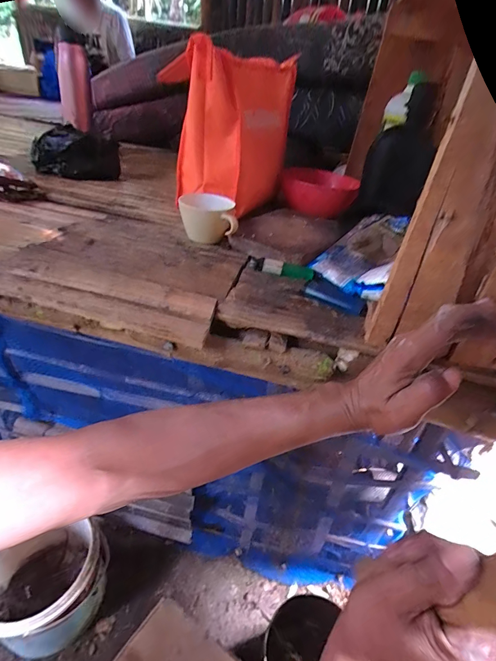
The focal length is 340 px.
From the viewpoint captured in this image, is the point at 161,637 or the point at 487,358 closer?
the point at 487,358

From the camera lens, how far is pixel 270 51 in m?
0.736

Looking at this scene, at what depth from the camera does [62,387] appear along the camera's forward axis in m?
0.560

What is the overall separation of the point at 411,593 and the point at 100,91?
112.5cm

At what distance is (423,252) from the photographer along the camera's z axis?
0.260 m

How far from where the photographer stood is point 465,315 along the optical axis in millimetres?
219

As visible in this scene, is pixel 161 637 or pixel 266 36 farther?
pixel 266 36

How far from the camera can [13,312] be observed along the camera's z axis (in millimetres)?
376

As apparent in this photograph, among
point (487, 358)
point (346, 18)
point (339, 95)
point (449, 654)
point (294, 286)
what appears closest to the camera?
point (449, 654)

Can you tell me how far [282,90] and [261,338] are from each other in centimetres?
50.4

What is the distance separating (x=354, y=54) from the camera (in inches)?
29.03

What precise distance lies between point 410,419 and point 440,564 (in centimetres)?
8.4

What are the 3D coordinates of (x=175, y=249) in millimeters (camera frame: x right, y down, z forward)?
(-96, -108, 454)

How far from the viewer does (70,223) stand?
465 millimetres

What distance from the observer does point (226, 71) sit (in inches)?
18.28

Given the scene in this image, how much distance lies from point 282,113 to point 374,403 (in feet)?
1.859

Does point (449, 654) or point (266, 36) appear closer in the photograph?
point (449, 654)

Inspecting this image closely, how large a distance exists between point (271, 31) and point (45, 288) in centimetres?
74.4

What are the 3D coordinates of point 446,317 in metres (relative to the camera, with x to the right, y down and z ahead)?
(0.130, -0.008, 0.224)

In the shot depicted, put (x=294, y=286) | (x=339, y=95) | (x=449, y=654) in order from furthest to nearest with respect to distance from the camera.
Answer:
(x=339, y=95) > (x=294, y=286) > (x=449, y=654)

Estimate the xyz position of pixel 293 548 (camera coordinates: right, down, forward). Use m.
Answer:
(0.093, 0.449, 0.702)

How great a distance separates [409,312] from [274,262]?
19.1cm

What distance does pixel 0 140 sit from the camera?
826 mm
